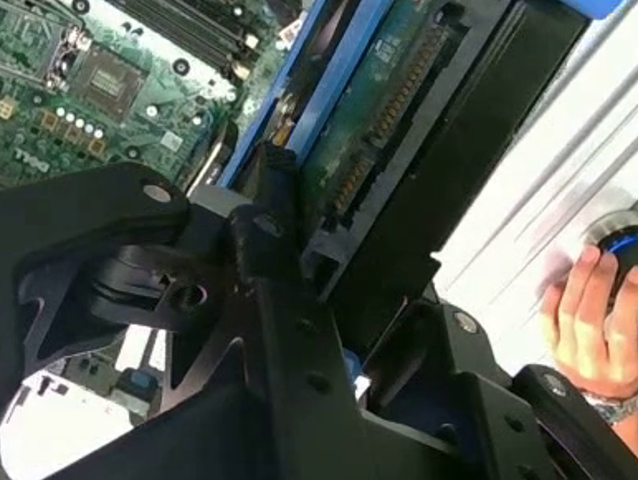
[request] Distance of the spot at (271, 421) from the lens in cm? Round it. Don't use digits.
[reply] Seven centimetres.
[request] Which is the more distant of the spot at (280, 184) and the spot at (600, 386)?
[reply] The spot at (600, 386).
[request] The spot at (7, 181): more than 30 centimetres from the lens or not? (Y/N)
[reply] Y.
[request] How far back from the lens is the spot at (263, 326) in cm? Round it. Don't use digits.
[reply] Nine centimetres.
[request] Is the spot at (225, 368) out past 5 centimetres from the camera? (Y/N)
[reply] Y.
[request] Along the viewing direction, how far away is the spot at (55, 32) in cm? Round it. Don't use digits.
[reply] Forty-three centimetres.
